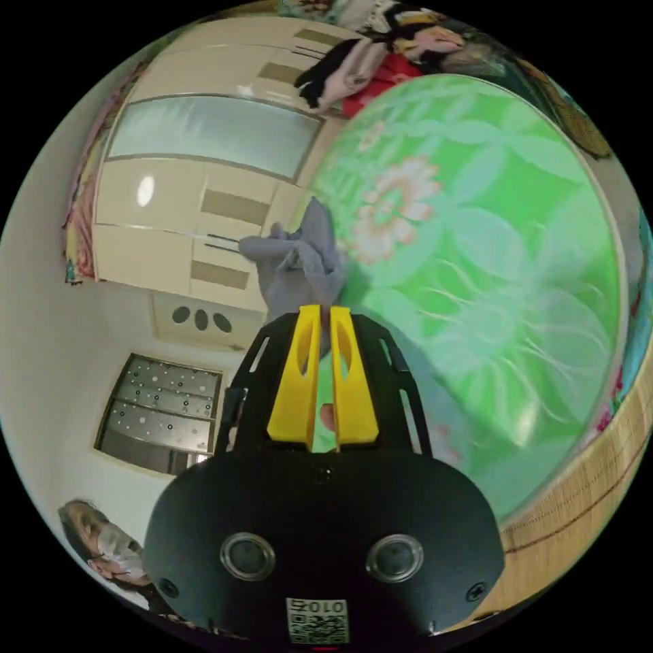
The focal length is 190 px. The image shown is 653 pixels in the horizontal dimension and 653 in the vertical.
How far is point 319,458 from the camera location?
0.049 meters

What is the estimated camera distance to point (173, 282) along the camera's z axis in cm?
111.0

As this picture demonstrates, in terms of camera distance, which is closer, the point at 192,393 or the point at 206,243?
the point at 206,243

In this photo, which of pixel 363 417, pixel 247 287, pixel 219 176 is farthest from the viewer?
pixel 247 287

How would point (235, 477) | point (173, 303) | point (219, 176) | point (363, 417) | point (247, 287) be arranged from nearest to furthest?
point (235, 477) → point (363, 417) → point (219, 176) → point (247, 287) → point (173, 303)

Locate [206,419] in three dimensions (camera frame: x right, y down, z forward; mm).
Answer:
(-1447, 1017, 1888)

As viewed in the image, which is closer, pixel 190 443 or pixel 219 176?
pixel 219 176

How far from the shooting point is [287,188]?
35.90 inches

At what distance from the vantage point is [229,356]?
2598mm

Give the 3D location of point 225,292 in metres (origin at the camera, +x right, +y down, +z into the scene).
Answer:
(-0.744, -0.303, 1.261)

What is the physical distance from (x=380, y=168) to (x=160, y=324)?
2.925 metres

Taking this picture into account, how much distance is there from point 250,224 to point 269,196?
204 mm

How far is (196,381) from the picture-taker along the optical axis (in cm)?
214.3

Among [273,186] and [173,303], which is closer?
[273,186]

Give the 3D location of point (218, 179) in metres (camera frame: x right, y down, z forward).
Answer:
(-0.630, -0.892, 0.783)

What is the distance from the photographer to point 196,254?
3.408 feet

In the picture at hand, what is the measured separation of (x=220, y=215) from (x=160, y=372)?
2.260 metres

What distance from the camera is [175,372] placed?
2071mm

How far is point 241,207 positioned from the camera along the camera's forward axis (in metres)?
0.928

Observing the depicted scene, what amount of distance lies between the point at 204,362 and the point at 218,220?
2.076m

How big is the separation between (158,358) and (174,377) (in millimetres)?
418

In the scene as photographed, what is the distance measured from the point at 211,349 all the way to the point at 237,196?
2240 millimetres

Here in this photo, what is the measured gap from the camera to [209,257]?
108.1 centimetres
